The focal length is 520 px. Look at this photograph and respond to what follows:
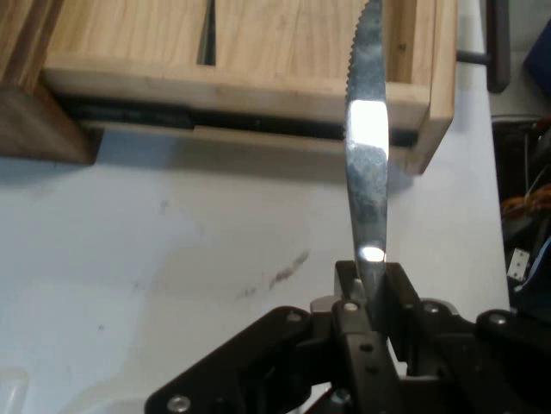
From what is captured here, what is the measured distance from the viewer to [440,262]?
1.497 feet

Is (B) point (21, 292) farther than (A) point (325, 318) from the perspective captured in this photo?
Yes

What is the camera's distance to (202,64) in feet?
1.69

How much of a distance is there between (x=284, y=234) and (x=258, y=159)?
0.261ft

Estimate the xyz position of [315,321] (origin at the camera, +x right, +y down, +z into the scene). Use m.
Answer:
(0.011, 0.032, 0.144)

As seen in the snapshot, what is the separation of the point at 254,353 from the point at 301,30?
1.494 feet

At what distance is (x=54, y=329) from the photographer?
443mm

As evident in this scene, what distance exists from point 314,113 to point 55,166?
26.1 cm

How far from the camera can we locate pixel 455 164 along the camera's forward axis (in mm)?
490

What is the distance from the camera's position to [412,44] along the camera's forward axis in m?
0.40

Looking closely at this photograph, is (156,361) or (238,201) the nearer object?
(156,361)

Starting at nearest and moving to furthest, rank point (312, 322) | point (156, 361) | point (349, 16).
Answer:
point (312, 322)
point (156, 361)
point (349, 16)

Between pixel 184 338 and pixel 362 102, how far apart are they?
313 millimetres

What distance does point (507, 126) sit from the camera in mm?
853

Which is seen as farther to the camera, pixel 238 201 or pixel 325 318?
pixel 238 201

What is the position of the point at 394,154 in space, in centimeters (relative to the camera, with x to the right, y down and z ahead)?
(10.4, -4.5, 45.7)

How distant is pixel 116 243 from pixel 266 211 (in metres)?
0.14

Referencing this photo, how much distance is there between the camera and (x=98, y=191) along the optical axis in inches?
19.37

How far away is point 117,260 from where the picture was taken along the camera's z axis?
0.47m

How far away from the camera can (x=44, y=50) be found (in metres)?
0.41

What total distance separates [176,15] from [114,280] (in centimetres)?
27.5

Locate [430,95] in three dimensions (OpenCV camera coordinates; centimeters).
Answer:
(11.3, -8.1, 38.1)

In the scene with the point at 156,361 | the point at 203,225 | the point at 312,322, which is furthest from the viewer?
the point at 203,225
